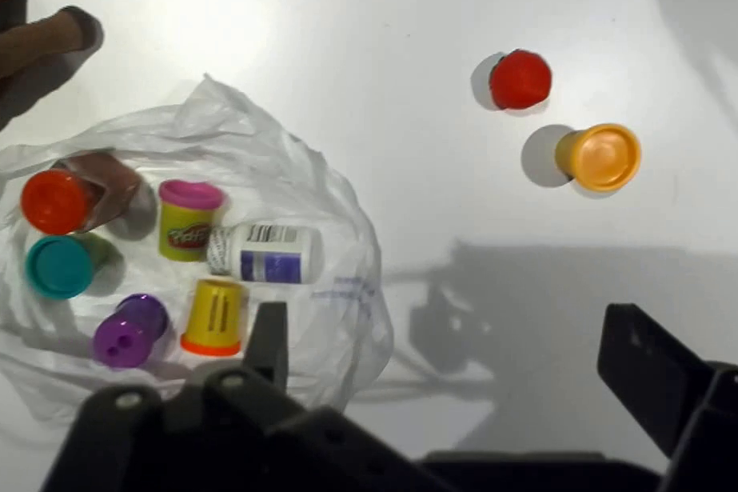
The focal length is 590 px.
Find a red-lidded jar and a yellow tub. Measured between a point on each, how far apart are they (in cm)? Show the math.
Red-lidded jar: at (53, 201), depth ~ 39.2 cm
Yellow tub: at (214, 316), depth ~ 47.7 cm
Gap across the image ~ 12.6 cm
Depth gap = 47.7 - 39.2 = 8.5 cm
Straight-line distance = sqrt(gap across the image**2 + depth gap**2) = sqrt(12.6**2 + 8.5**2) = 15.2 cm
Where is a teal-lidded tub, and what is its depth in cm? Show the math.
Position in the image: (58, 268)
Edge pixels: (25, 266), (101, 266)
Span in pixels = 101 - 25 = 76 px
Real span ~ 5.6 cm
Depth = focal length * real span / span in pixels = 590 * 5.6 / 76 = 43.5 cm
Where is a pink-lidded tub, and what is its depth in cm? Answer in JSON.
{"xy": [189, 227], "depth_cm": 46.3}
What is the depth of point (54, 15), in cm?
44.2
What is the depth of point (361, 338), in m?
0.499
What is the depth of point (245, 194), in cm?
48.7
